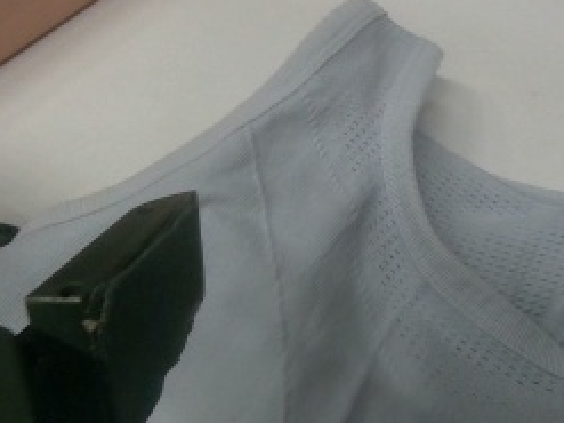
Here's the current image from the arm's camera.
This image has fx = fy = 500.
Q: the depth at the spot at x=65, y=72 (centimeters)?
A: ~33.3 centimeters
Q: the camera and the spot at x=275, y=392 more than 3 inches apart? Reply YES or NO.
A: YES
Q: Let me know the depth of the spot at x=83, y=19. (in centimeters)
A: ~36.6 centimeters
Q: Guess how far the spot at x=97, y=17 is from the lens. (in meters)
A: ~0.364 meters
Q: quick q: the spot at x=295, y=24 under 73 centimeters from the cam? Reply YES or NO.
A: YES
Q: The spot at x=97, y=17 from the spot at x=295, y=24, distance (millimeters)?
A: ~148 millimeters
